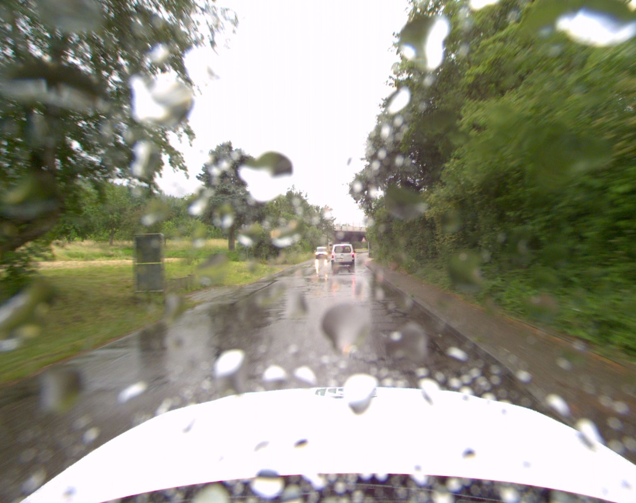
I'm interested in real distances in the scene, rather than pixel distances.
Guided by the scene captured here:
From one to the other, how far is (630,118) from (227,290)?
1379 centimetres

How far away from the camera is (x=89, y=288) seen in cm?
1100

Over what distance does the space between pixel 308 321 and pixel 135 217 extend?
3945 cm

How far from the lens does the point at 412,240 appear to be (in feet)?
58.5

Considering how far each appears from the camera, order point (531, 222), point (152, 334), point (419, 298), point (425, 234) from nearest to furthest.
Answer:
point (531, 222) < point (419, 298) < point (152, 334) < point (425, 234)

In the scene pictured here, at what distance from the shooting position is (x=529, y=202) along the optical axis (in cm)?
728

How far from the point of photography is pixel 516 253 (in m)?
8.19

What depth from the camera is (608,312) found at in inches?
177

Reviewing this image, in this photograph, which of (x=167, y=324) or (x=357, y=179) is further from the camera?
(x=357, y=179)

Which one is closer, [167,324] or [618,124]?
[618,124]

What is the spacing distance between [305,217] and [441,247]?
6439cm

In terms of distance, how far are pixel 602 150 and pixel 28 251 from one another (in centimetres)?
1055

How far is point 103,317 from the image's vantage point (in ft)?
29.3

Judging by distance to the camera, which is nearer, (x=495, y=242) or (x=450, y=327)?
(x=450, y=327)

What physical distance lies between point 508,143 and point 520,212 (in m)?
2.19

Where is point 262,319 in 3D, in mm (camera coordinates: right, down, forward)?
(-1192, 1488, 8413)

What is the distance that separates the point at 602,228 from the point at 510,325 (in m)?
2.03

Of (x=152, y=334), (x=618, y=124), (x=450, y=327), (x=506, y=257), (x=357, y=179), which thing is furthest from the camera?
(x=357, y=179)

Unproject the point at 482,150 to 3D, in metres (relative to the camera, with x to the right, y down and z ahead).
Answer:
(3.12, -1.88, 6.88)

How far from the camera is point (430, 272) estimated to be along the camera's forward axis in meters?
14.0

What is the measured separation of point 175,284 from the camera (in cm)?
1401

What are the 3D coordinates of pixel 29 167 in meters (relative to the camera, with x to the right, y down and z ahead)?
(-7.67, -2.21, 10.51)

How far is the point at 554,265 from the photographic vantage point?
6609 millimetres
